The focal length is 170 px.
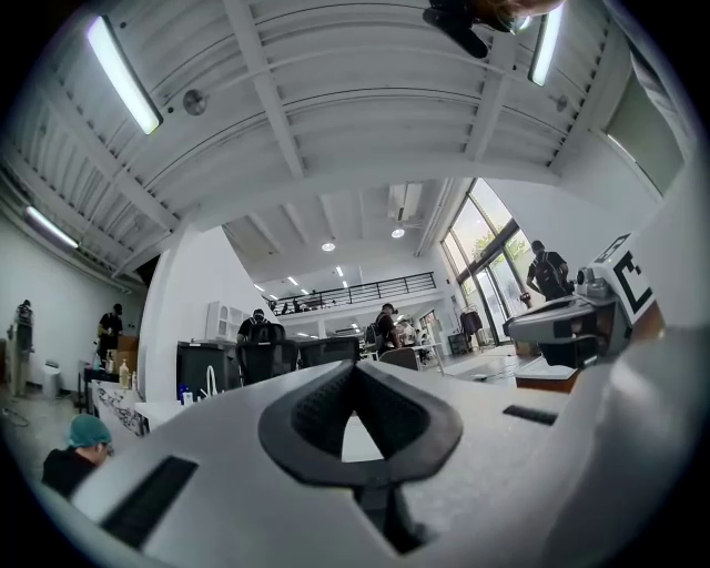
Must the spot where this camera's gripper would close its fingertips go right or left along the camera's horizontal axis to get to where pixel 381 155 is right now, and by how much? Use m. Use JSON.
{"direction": "right", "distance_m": 0.293}

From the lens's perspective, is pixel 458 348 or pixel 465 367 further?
pixel 458 348

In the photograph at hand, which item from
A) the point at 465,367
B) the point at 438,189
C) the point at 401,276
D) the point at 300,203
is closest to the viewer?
the point at 465,367

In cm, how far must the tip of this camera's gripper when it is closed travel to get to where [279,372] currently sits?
143.0

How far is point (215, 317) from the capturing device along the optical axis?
2406 mm

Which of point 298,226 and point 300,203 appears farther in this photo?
point 298,226

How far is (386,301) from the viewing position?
261.48 inches

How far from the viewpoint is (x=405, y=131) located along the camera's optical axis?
1.246m

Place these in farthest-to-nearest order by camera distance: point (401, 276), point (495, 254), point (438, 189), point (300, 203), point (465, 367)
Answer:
1. point (401, 276)
2. point (300, 203)
3. point (438, 189)
4. point (495, 254)
5. point (465, 367)

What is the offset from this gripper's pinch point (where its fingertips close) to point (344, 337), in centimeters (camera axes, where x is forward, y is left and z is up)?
(114.3, 6.0, -40.6)

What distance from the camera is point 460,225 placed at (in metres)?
5.073

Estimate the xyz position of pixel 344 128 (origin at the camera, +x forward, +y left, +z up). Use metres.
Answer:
(1.189, 0.059, 1.360)

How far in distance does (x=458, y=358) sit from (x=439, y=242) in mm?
4579

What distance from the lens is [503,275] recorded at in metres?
3.526

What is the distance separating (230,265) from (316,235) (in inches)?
169.68

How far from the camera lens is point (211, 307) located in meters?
2.451

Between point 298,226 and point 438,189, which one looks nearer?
point 438,189

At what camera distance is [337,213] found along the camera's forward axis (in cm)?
603.6

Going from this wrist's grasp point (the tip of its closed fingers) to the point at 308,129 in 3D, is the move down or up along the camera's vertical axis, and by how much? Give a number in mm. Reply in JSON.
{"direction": "up", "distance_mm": 1371}

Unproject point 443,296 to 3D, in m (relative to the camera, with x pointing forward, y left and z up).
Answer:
(6.277, -3.771, -0.727)

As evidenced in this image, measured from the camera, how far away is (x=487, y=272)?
407.3 centimetres

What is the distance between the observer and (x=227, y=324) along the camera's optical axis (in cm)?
263.2

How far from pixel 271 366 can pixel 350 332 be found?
622.8cm

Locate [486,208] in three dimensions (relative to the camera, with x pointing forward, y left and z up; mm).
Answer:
(3620, -3721, 1958)

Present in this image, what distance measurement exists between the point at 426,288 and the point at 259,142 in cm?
696.6

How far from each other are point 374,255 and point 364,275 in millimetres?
1002

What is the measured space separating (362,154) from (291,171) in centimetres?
73.0
